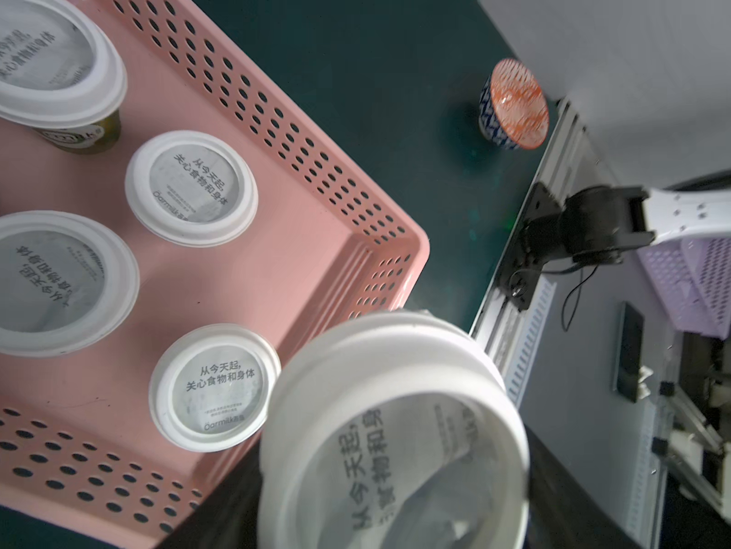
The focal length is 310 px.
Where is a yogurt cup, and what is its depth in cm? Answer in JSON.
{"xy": [52, 271], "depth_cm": 16.2}
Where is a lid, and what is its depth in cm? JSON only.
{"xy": [192, 191], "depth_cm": 19.5}
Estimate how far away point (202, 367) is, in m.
0.18
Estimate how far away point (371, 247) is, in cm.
32.8
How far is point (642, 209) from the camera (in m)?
0.35
